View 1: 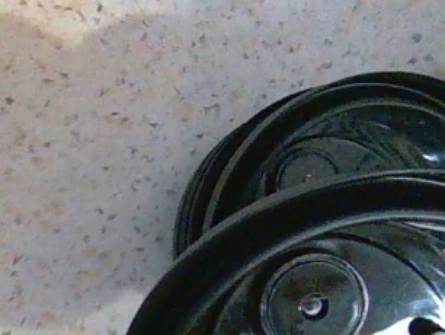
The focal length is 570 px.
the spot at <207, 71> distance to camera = 20.6 cm
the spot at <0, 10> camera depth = 18.9 cm
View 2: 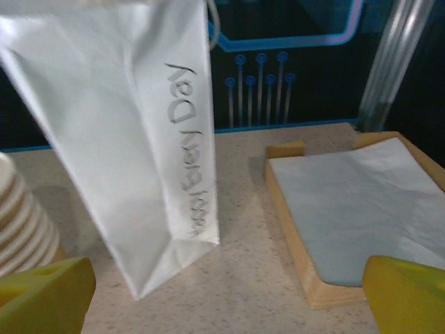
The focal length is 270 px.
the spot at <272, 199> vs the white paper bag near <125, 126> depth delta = 20.8 cm
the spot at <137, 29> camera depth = 14.7 cm
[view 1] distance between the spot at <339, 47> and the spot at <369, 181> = 14.7 cm
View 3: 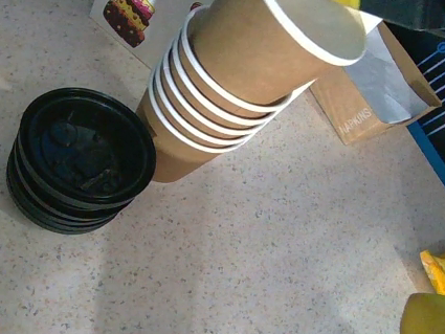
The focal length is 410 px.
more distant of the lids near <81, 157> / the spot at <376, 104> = the spot at <376, 104>
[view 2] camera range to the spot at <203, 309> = 28.2 cm
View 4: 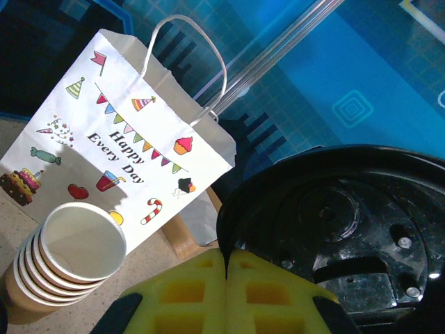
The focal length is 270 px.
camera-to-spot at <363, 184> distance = 9.9 cm
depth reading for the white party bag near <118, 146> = 33.2 cm
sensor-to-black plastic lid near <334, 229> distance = 10.9 cm
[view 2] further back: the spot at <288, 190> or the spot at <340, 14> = the spot at <340, 14>
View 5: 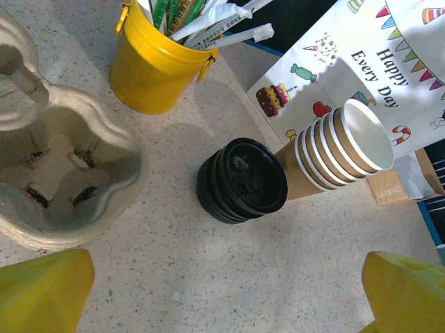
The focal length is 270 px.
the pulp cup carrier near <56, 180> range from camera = 21.1 cm
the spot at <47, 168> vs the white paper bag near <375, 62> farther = the white paper bag near <375, 62>
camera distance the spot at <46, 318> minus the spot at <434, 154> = -61.4 cm
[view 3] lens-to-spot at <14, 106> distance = 32.0 cm
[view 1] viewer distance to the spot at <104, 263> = 18.4 cm
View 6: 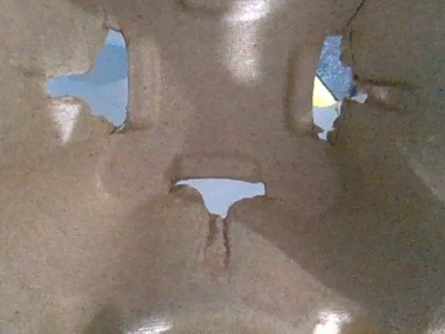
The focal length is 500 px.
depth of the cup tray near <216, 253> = 10.1 cm
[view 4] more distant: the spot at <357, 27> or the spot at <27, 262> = the spot at <357, 27>
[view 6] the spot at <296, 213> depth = 11.2 cm
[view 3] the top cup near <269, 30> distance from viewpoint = 20.8 cm
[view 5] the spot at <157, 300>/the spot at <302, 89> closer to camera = the spot at <157, 300>
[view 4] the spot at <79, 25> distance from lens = 43.1 cm
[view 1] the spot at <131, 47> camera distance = 20.0 cm
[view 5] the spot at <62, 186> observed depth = 21.2 cm
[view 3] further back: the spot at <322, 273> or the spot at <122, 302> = the spot at <322, 273>
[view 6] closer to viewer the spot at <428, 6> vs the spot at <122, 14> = the spot at <428, 6>
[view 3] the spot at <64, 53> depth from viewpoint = 37.3 cm
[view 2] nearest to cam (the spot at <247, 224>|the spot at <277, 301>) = the spot at <277, 301>
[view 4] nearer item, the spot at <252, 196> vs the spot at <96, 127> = the spot at <252, 196>
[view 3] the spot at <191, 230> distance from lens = 35.9 cm
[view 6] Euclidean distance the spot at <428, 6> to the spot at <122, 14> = 6.1 cm
